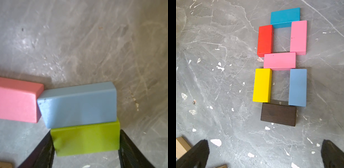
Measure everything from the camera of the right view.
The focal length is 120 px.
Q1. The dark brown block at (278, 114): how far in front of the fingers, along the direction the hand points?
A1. 0.092 m

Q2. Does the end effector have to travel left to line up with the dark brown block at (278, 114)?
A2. no

